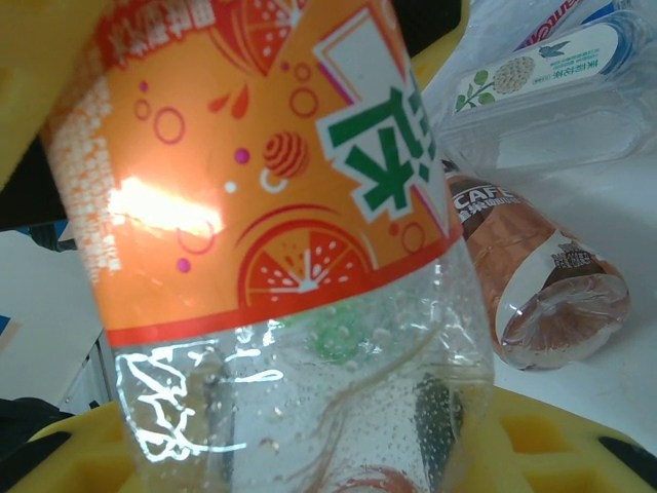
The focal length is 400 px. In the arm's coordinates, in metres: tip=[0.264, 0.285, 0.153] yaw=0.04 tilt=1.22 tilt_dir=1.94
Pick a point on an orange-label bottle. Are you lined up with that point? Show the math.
Orange-label bottle: pixel (247, 168)
Where the gripper would land if lowered vertically: (540, 461)
Error right in the image ≈ 0.033 m (as if seen from straight overhead; perspective puts the point's pixel left of the landing spot)
Error up in the image ≈ 0.008 m
Image right, in the arm's axes = (cos(yaw), sin(yaw)) = (cos(0.04), sin(0.04)) = (0.999, 0.040)
Image up, in the arm's axes = (-sin(yaw), cos(yaw)) = (-0.040, 0.999)
Move = error right × image right + error up × image up = 0.033 × (0.999, 0.040) + 0.008 × (-0.040, 0.999) = (0.033, 0.009) m
Target = tip + move = (0.264, 0.285) + (0.033, 0.009) = (0.297, 0.294) m
Length of the move = √(0.033² + 0.009²) = 0.034 m
Lined up (within 0.02 m)? 0.034 ≥ 0.02, so no
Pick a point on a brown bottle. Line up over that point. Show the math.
Brown bottle: pixel (557, 300)
Where the gripper would land if lowered vertically: (540, 461)
Error right in the image ≈ 0.039 m
Error up in the image ≈ 0.043 m
Image right, in the arm's axes = (cos(yaw), sin(yaw)) = (cos(0.04), sin(0.04)) = (0.999, 0.040)
Image up, in the arm's axes = (-sin(yaw), cos(yaw)) = (-0.040, 0.999)
Move = error right × image right + error up × image up = 0.039 × (0.999, 0.040) + 0.043 × (-0.040, 0.999) = (0.037, 0.045) m
Target = tip + move = (0.264, 0.285) + (0.037, 0.045) = (0.301, 0.330) m
Length of the move = √(0.037² + 0.045²) = 0.058 m
Lined up before moving (within 0.02 m)? 0.058 ≥ 0.02, so no
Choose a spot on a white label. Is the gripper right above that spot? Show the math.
White label: pixel (580, 55)
Where the gripper would land if lowered vertically: (540, 461)
Error right in the image ≈ 0.084 m
Error up in the image ≈ 0.153 m
Image right, in the arm's axes = (cos(yaw), sin(yaw)) = (cos(0.04), sin(0.04)) = (0.999, 0.040)
Image up, in the arm's axes = (-sin(yaw), cos(yaw)) = (-0.040, 0.999)
Move = error right × image right + error up × image up = 0.084 × (0.999, 0.040) + 0.153 × (-0.040, 0.999) = (0.078, 0.156) m
Target = tip + move = (0.264, 0.285) + (0.078, 0.156) = (0.342, 0.441) m
Length of the move = √(0.078² + 0.156²) = 0.174 m
Lined up (within 0.02 m)? 0.174 ≥ 0.02, so no
